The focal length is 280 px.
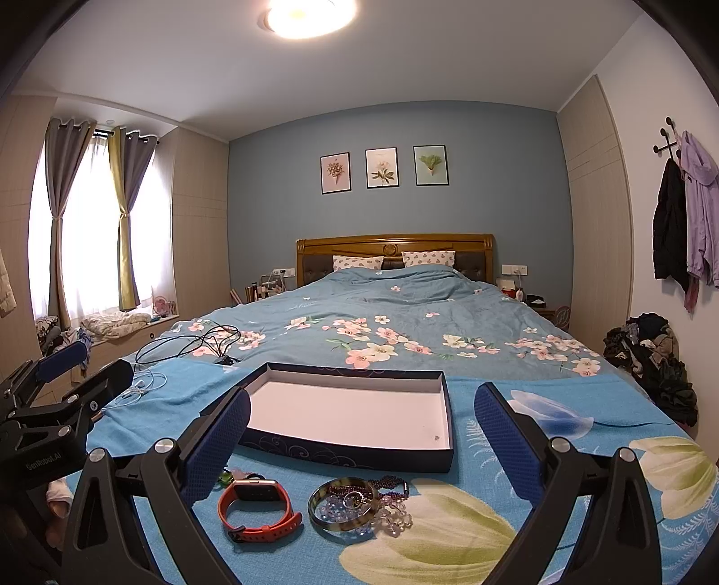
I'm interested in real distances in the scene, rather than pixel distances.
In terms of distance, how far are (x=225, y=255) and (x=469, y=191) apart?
8.626 ft

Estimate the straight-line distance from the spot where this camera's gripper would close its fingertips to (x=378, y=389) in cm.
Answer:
30.0

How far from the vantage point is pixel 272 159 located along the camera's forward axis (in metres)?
2.525

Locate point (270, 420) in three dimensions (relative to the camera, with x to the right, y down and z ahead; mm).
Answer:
(-120, 146, 335)

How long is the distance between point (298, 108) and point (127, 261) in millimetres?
2175

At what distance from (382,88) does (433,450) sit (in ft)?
8.713

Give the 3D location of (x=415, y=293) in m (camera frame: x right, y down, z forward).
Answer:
(0.354, -0.119, 1.756)

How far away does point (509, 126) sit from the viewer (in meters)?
1.888

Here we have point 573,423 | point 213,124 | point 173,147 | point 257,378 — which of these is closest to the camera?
point 573,423

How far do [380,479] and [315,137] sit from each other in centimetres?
291.5

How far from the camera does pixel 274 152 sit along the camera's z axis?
8.215 feet

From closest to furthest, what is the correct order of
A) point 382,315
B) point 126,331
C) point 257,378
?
point 257,378
point 382,315
point 126,331

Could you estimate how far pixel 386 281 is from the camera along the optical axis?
202.1 centimetres

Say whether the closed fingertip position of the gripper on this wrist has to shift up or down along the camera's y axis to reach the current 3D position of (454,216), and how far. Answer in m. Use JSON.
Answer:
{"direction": "up", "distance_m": 0.871}

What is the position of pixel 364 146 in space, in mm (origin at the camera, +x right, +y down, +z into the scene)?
(31, -1555, 2283)

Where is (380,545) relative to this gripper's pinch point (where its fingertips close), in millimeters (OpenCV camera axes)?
(14, 143, 27)

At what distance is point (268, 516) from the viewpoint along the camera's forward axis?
182mm

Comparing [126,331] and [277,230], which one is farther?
[277,230]

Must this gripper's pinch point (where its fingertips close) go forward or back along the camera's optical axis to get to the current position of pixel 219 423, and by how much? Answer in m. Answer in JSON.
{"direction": "back", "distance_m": 0.050}

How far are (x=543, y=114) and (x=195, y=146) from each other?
11.615 ft

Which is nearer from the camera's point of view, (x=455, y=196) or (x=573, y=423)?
(x=573, y=423)

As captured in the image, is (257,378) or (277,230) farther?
(277,230)

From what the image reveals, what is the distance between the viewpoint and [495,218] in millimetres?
2140

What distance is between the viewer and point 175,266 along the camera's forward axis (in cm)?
213.8

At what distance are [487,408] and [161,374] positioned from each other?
581 millimetres

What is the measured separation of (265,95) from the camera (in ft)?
5.818

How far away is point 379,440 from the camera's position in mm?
296
